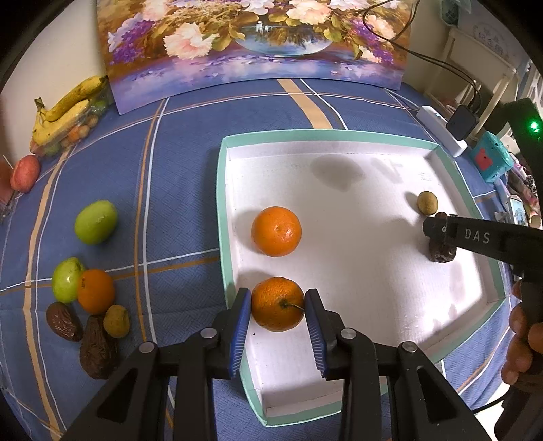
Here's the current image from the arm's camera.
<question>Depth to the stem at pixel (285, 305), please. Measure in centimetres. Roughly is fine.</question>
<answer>Around 12 cm.</answer>
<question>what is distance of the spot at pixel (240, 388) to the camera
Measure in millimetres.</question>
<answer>Around 120 mm.</answer>
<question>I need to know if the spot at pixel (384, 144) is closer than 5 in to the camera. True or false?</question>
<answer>False.</answer>
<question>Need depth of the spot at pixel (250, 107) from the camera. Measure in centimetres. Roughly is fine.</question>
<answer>Around 24 cm.</answer>
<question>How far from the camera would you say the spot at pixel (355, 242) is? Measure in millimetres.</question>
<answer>Around 167 mm.</answer>
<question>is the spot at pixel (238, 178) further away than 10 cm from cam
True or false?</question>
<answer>True.</answer>
